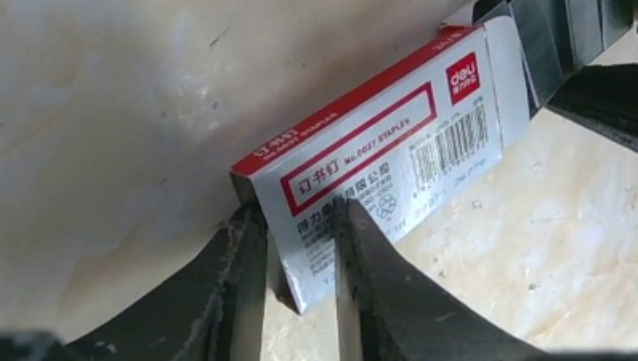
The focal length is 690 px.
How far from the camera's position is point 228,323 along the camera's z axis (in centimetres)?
11.2

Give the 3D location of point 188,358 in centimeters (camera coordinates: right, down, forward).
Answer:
(-1.4, 1.9, 7.6)

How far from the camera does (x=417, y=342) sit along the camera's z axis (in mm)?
79

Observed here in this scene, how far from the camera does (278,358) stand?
173 millimetres

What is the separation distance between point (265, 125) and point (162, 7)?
0.115ft

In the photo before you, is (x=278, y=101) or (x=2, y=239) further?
(x=278, y=101)

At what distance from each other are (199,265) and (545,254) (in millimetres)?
160

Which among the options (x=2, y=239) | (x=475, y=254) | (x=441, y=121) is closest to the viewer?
(x=2, y=239)

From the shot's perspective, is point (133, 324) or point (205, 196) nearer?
point (133, 324)

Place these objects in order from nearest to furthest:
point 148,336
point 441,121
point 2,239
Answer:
1. point 148,336
2. point 2,239
3. point 441,121

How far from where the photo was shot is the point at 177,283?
99 millimetres

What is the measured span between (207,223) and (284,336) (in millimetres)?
41

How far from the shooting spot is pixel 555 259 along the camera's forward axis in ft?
0.788

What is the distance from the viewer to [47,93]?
0.117 m

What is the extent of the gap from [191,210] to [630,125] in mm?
111

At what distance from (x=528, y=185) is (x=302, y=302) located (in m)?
0.095

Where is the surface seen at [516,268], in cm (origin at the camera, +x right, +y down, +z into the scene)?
(6.3, 2.8, 22.7)

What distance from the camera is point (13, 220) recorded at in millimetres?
120

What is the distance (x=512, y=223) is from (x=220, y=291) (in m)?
0.135

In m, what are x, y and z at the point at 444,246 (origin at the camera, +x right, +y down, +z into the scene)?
(0.035, 0.018, 0.200)

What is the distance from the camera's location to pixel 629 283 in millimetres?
282

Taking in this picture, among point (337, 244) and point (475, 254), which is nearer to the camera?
point (337, 244)

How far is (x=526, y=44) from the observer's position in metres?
0.175
